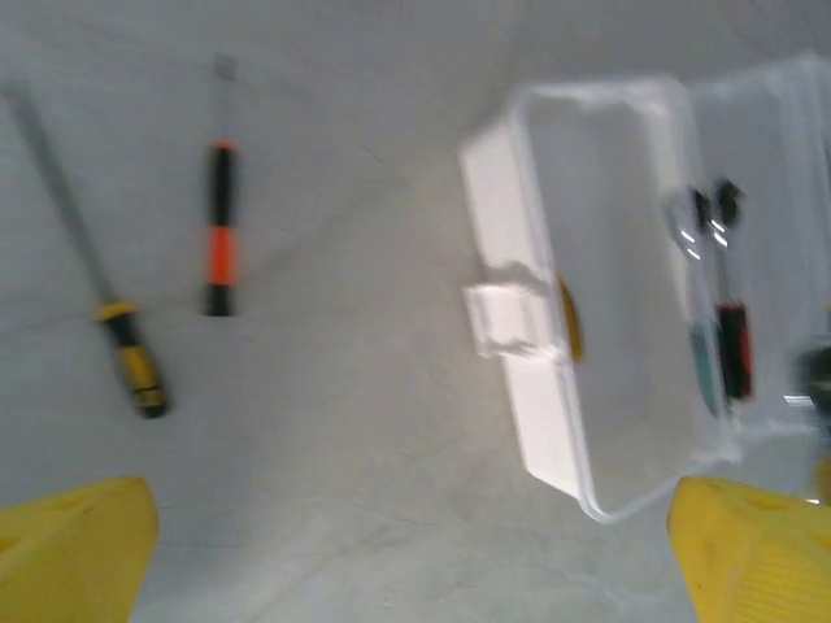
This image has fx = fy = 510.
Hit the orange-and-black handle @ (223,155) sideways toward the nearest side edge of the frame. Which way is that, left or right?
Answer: left
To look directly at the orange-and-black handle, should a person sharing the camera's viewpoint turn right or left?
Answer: left
